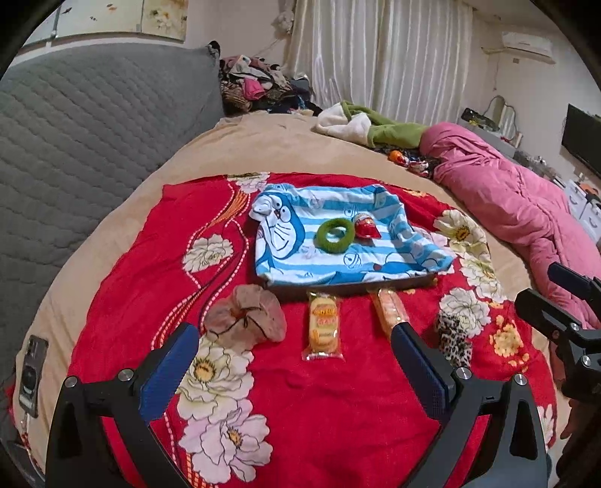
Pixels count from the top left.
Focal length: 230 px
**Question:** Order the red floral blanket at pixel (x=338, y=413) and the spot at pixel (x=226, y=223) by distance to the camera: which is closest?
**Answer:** the red floral blanket at pixel (x=338, y=413)

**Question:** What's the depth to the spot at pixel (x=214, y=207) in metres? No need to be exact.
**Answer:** around 0.49 m

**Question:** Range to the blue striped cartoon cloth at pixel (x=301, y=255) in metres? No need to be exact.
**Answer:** around 0.41 m

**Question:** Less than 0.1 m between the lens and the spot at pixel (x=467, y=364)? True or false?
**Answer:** false

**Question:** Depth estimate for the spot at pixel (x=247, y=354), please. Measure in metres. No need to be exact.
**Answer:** around 0.27 m

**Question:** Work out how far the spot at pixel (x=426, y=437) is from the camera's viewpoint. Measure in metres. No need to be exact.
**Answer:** around 0.18 m

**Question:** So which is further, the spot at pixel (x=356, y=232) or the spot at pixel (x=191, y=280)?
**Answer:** the spot at pixel (x=356, y=232)

